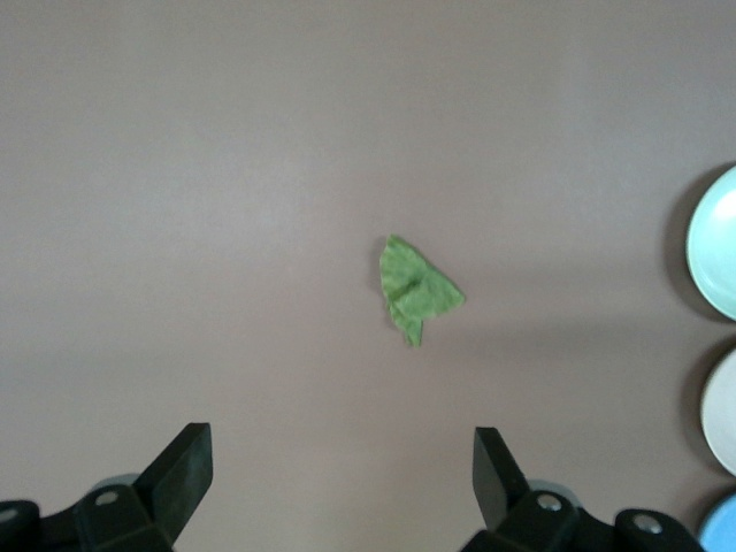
**I need the distance from the fingertips to the lettuce.
a. 123.8 cm b. 22.2 cm c. 69.8 cm d. 39.4 cm**
d

